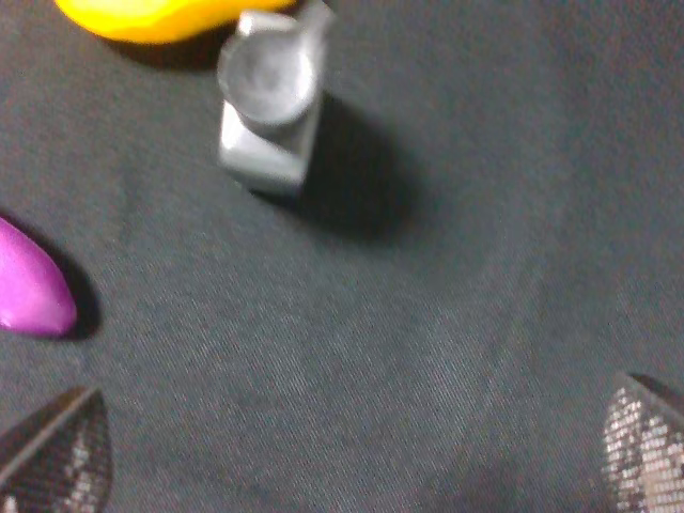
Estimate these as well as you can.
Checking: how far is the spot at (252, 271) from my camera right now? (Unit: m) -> about 0.354 m
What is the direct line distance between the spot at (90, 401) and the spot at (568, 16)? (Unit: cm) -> about 34.6 cm
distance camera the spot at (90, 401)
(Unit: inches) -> about 4.4 in
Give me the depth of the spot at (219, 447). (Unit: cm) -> about 35.5 cm
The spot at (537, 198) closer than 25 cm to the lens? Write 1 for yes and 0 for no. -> 0
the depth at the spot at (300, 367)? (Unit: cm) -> about 35.8 cm
